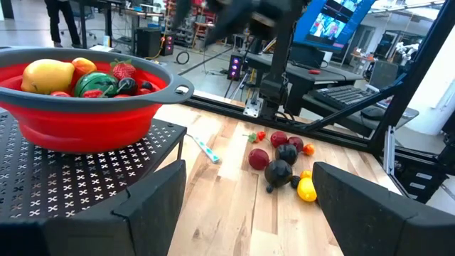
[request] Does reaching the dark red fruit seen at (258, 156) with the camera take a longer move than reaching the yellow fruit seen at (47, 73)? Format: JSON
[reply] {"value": "yes"}
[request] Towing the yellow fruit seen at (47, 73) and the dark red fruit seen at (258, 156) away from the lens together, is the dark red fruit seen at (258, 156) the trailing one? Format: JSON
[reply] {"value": "no"}
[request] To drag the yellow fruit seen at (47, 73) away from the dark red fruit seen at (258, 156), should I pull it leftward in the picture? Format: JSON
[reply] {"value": "yes"}
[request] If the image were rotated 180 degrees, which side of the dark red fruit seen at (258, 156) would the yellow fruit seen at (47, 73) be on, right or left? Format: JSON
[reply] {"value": "right"}
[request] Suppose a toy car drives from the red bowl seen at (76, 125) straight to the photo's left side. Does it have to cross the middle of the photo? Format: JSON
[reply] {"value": "no"}
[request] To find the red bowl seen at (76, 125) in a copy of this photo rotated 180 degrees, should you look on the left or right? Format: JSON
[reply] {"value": "right"}
